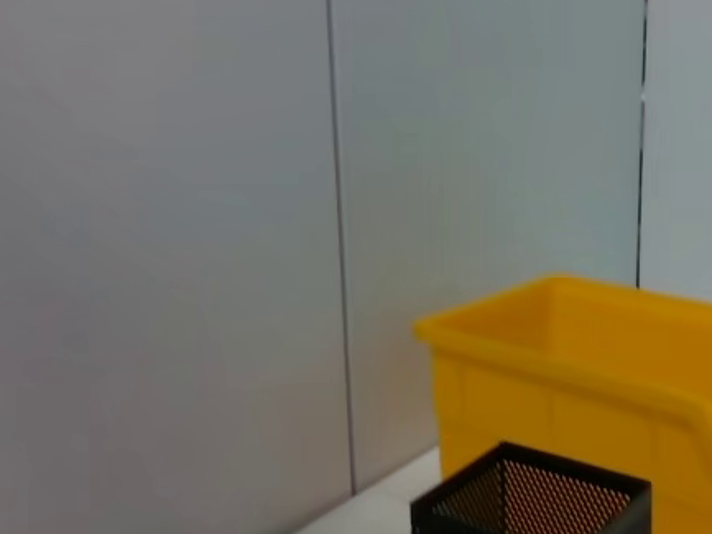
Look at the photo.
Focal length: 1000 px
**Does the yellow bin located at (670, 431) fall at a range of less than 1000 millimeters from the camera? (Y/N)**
Y.

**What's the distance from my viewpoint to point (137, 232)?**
About 491 millimeters.

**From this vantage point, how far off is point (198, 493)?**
About 543 millimeters.

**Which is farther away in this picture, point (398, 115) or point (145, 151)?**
Point (398, 115).

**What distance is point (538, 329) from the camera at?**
About 652 millimeters.

